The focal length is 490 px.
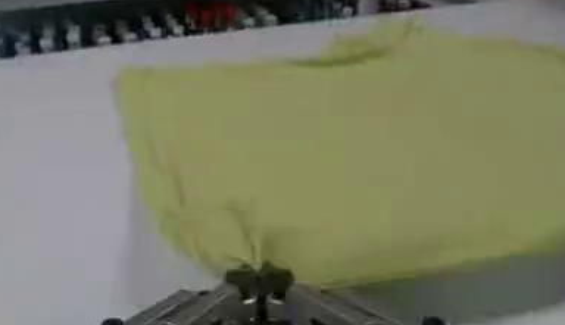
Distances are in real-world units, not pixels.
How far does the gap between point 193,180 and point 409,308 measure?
176 mm

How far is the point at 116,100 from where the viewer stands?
484 mm

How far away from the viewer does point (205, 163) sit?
38.9 cm

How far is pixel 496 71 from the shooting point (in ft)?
1.869

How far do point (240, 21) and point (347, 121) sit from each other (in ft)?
3.575

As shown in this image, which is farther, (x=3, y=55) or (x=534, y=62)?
(x=3, y=55)

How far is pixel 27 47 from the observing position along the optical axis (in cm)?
125.2

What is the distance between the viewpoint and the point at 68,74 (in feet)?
1.808

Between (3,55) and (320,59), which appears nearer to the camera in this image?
(320,59)

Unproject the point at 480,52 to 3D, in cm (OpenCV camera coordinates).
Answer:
(23.7, -13.4, 61.6)

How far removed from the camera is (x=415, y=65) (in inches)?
22.83

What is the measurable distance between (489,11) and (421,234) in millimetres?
612

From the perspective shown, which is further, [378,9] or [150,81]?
[378,9]

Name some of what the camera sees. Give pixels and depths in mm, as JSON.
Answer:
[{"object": "shirt", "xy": [403, 146], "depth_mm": 423}]

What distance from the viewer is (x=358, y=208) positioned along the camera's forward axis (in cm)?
34.7

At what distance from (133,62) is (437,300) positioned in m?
0.449

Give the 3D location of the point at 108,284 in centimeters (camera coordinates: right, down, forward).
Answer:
(-10.5, 7.3, 28.2)

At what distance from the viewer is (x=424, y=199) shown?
1.178ft
